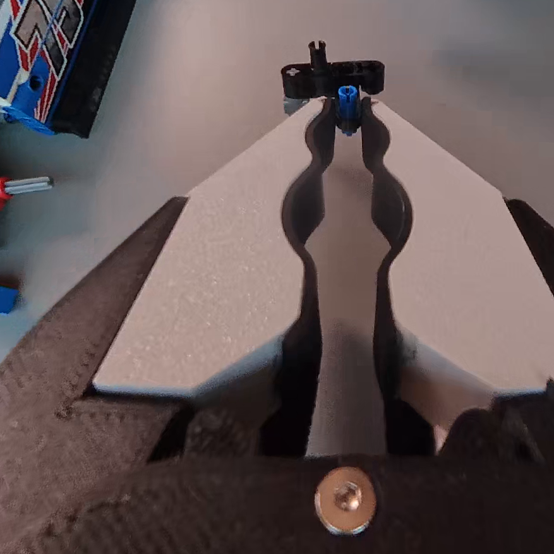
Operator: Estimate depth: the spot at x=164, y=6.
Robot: Around 19.7 centimeters.
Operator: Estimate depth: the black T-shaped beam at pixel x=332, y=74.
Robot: Around 14.1 centimeters.
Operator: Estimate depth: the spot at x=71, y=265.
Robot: Around 18.8 centimeters.
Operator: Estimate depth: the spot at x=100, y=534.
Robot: Around 5.8 centimeters.
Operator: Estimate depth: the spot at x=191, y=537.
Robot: Around 5.7 centimeters.
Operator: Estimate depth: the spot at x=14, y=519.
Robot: Around 6.4 centimeters.
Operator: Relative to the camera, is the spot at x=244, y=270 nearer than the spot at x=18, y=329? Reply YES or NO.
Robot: YES.
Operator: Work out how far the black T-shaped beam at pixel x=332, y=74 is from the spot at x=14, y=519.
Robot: Around 12.2 centimeters.
